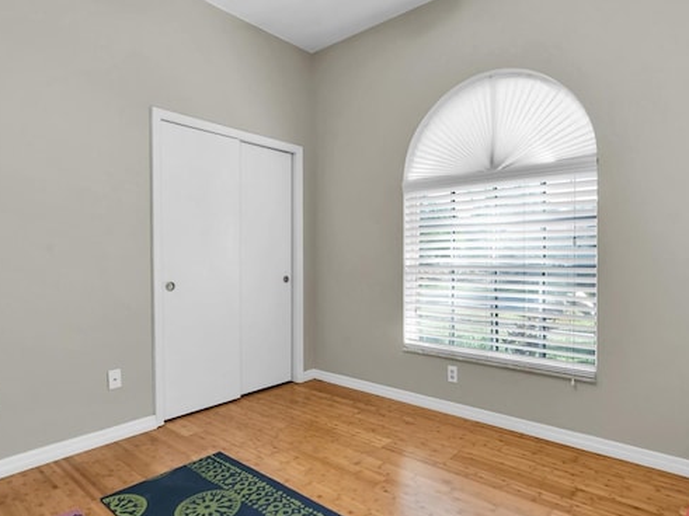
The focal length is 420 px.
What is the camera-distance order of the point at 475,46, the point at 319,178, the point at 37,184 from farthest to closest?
1. the point at 319,178
2. the point at 475,46
3. the point at 37,184

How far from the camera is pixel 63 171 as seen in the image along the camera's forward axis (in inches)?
105

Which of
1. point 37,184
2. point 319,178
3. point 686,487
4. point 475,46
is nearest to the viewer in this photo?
point 686,487

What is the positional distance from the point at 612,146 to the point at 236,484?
291 centimetres

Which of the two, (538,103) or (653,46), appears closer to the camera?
(653,46)

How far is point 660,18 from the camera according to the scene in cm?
230

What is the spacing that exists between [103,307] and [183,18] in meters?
2.20

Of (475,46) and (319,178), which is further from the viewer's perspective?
(319,178)

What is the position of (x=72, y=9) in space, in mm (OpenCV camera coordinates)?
(-1694, -1556, 2670)

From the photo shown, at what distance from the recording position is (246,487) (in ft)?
7.37

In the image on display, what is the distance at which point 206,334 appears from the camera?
134 inches

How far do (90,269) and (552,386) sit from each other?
3.11 metres

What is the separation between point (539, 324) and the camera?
9.14 feet

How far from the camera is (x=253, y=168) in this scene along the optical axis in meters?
3.74

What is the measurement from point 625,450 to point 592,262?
1.13 m

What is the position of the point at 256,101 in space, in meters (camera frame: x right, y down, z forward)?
(-0.77, -1.38, 3.71)

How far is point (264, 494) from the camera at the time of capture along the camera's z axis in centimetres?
218

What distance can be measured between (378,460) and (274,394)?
4.86 ft

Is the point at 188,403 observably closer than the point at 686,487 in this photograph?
No

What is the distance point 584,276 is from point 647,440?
3.28ft

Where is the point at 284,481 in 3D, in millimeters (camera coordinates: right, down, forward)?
(-323, 1209, 2299)

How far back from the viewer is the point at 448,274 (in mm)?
3269

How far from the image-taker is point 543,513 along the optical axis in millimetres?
1959
